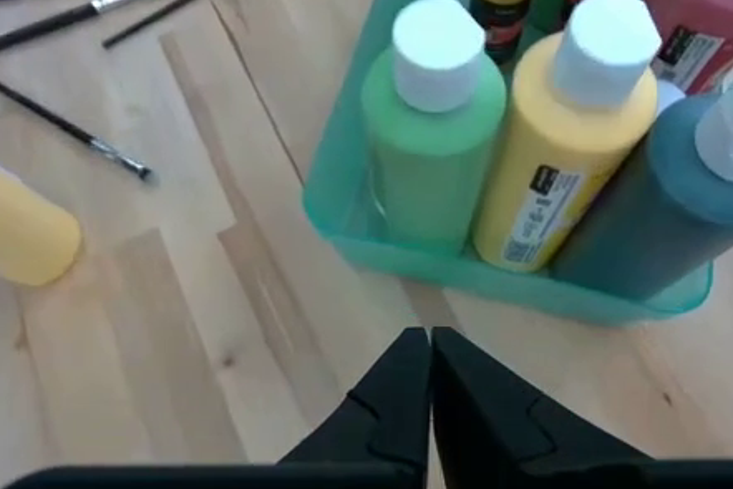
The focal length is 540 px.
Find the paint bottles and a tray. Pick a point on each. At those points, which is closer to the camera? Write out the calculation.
Paint bottles: pixel (572, 121), depth ≈ 17.3 cm
Tray: pixel (478, 271), depth ≈ 25.2 cm
Comparison: 17.3 < 25.2
Answer: paint bottles
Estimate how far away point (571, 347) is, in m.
0.29
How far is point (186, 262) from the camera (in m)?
0.31
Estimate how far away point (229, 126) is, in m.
0.34
